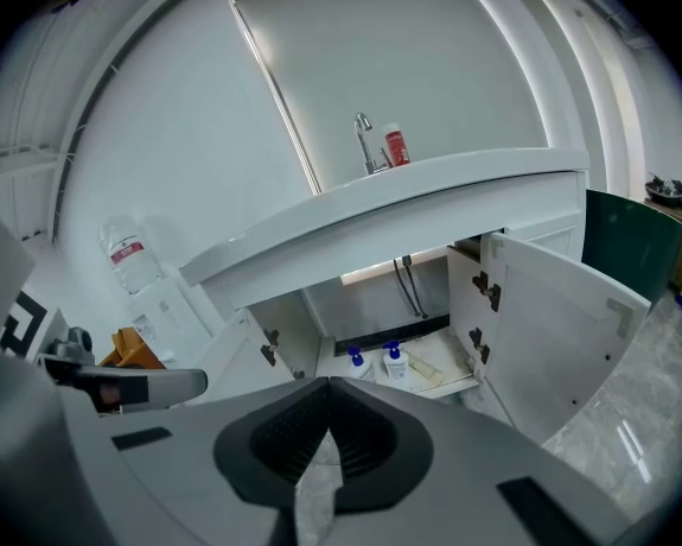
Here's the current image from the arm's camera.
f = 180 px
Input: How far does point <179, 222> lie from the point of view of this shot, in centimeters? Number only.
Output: 75.0
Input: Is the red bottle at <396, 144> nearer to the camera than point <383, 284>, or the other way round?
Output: red bottle at <396, 144>
